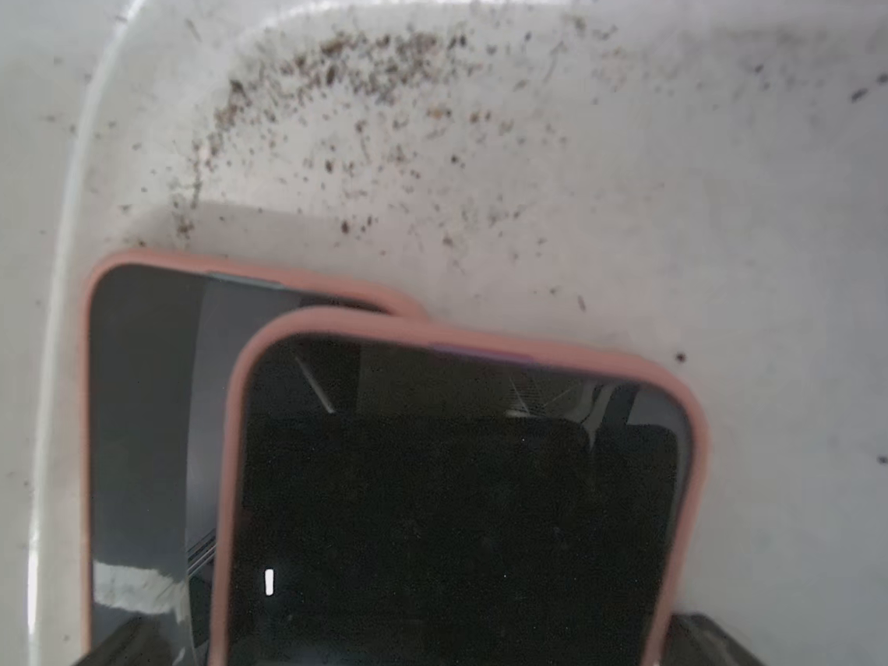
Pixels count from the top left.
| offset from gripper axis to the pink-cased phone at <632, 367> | Right 3.4 centimetres, then up 4.3 centimetres. |
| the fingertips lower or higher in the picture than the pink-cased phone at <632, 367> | Lower. |
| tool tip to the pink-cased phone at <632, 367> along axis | 1.1 centimetres. |
